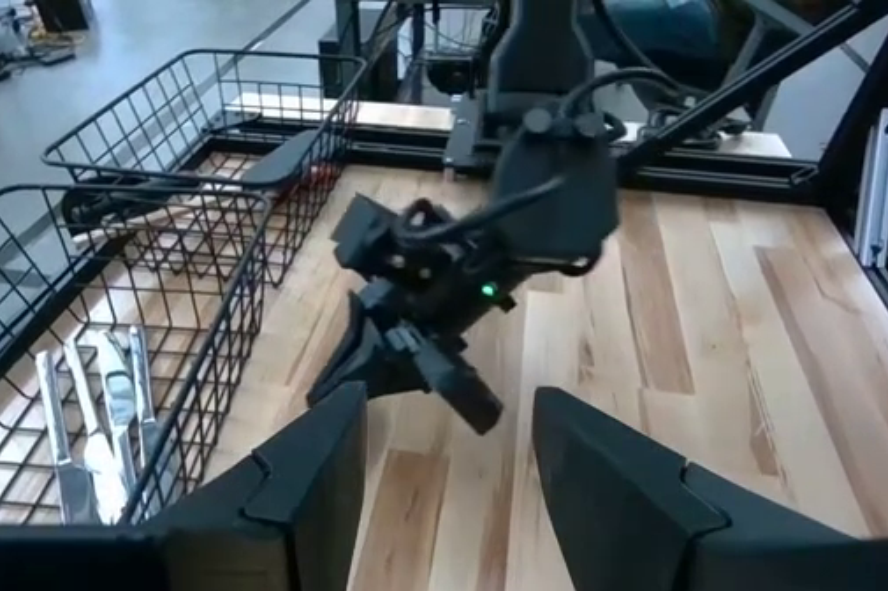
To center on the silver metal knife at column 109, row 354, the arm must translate left.
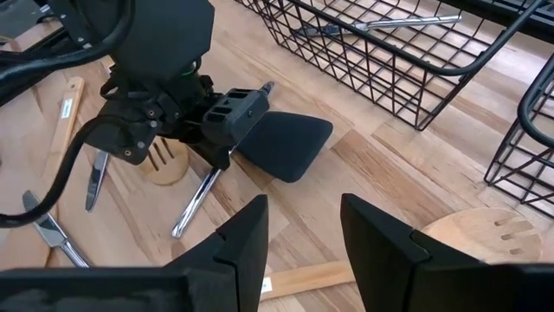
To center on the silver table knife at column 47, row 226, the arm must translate left.
